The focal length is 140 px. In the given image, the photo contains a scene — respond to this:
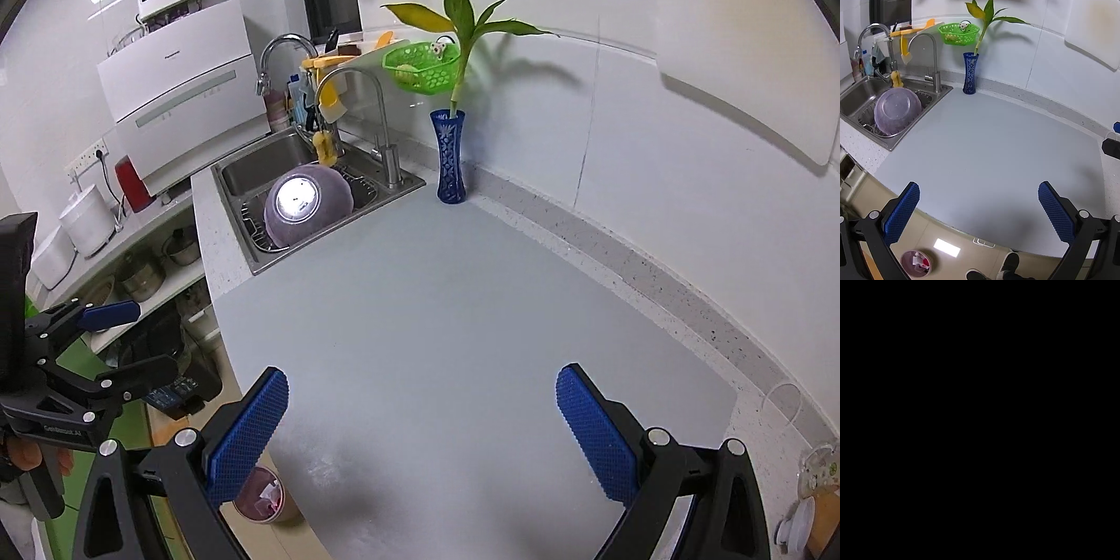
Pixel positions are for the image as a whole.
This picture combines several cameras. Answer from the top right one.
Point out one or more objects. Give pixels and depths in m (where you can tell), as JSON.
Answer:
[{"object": "grey counter mat", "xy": [989, 144], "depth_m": 0.423}, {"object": "blue vase", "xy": [970, 73], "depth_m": 0.523}, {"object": "small purple bin", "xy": [916, 263]}, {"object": "sink", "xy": [861, 95], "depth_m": 0.712}, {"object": "green basket", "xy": [958, 33]}, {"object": "upturned purple bowl", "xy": [897, 109], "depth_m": 0.448}]

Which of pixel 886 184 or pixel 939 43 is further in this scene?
pixel 939 43

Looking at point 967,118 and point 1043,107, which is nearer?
point 967,118

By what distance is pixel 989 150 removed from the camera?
41.0cm

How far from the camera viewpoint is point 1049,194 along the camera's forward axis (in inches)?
3.48

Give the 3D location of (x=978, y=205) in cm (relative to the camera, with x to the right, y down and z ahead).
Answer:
(-0.2, 15.0, 30.4)

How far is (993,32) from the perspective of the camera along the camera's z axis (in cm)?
43.2

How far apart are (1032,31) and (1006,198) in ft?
1.787

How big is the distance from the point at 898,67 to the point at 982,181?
0.823 metres

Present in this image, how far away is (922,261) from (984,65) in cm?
125.6

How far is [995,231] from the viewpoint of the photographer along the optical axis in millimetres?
265

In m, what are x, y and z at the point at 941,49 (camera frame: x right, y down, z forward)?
(-0.175, -0.420, 0.551)

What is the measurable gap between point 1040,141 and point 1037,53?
1.069 feet

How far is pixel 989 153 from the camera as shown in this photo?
0.401 meters

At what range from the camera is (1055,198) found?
0.080 meters

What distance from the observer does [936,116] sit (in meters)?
0.483

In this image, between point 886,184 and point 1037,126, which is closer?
point 886,184

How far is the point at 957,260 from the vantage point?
0.754 m
